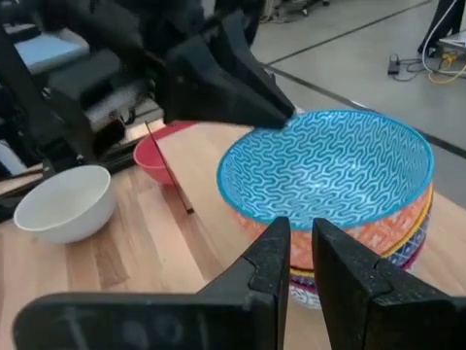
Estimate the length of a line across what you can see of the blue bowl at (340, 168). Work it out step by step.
Real size ≈ 12.1 cm
Edge pixels: (217, 176), (433, 161)
Size in pixels = √((433 - 217)² + (176 - 161)²) = 217 px
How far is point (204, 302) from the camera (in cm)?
3.4
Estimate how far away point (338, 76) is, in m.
3.001
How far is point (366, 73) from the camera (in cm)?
296.4
